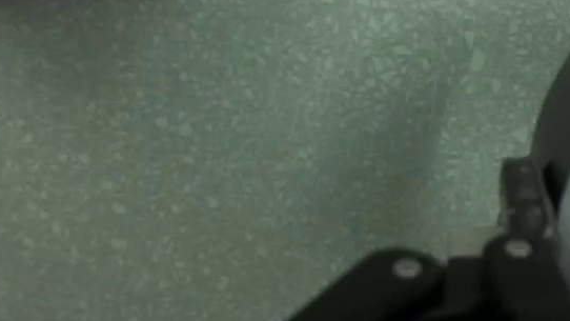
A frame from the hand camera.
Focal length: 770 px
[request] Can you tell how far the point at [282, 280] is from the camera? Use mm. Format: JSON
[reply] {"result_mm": 335}
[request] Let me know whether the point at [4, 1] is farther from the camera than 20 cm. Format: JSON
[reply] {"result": true}
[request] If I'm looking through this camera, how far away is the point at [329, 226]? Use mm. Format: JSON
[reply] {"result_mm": 317}
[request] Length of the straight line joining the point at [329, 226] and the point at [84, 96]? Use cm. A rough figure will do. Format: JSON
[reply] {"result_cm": 11}
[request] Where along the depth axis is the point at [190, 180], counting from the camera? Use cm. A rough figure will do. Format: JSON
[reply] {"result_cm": 32}
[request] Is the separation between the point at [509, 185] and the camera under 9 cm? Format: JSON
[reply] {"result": false}
